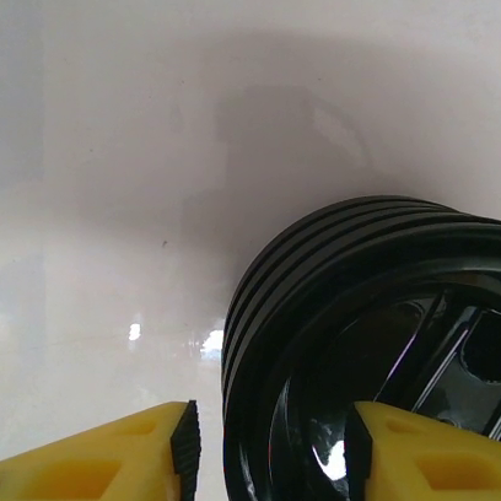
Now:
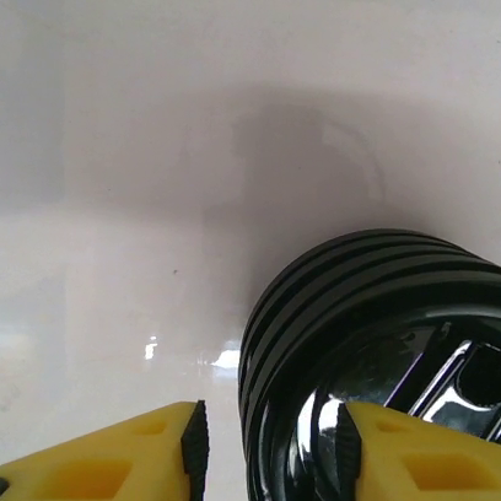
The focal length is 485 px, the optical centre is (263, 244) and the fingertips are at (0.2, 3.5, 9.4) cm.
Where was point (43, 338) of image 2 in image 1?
[19, 316]
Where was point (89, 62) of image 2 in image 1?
[67, 3]
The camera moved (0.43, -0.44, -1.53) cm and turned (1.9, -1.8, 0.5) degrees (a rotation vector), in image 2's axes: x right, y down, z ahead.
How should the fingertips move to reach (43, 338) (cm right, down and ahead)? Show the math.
In image 1: (19, 316)
Lens distortion: small
Corrected for the turn = (19, 316) rotated by (-1.9, 1.8, -0.5) degrees = (37, 333)
Disparity in x = 37 - 43 = -6 px, too small to triangulate
Depth: about 17.4 cm
Right of the camera = (x - centre x) * depth / focal length = (43 - 263) * 17.4 / 485 = -7.9 cm
Down from the camera = (y - centre y) * depth / focal length = (338 - 244) * 17.4 / 485 = 3.4 cm
From the fingertips = (right, down, depth) - fingertips = (-7.9, 3.4, 17.4) - (0.2, 3.5, 9.4) = (-8.1, -0.1, 8.0) cm
Between the fingers? no
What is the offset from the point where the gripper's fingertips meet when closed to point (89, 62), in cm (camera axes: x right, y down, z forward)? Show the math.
In image 1: (67, 3)
Lens distortion: small
Corrected for the turn = (67, 3) rotated by (-1.9, 1.8, -0.5) degrees = (85, 27)
Disparity in y = 27 - 62 = -35 px
Pixels from centre = 27 - 244 = -217 px
Depth = (focal length * move down - pixels from centre * move ahead) / disparity = (485 * (-0.44) - (-217) * (-1.53)) / (-35) = (-213.4 - 332.01) / (-35) = -545.41 / (-35) = 15.6 cm
Right of the camera = (x - centre x) * depth / focal length = (89 - 263) * 15.6 / 485 = -5.6 cm
Down from the camera = (y - centre y) * depth / focal length = (62 - 244) * 15.6 / 485 = -5.9 cm
From the fingertips = (right, down, depth) - fingertips = (-5.6, -5.9, 15.6) - (0.2, 3.5, 9.4) = (-5.8, -9.4, 6.2) cm
Between the fingers? no
